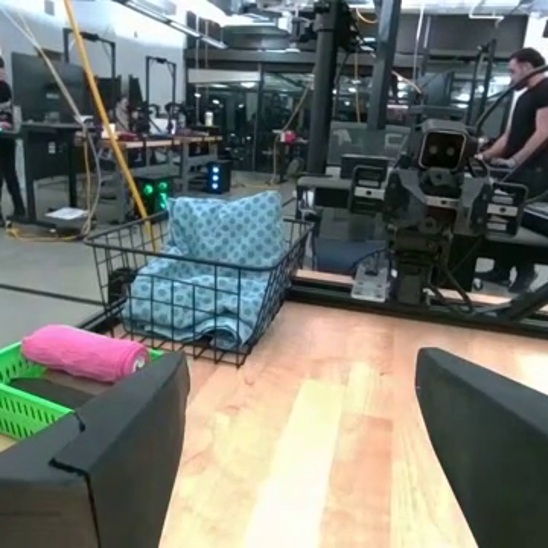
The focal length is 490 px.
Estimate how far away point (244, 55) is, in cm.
505.6
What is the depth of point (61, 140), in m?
4.36
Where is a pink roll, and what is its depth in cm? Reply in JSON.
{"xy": [95, 356], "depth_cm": 43.2}
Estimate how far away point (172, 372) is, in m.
0.09
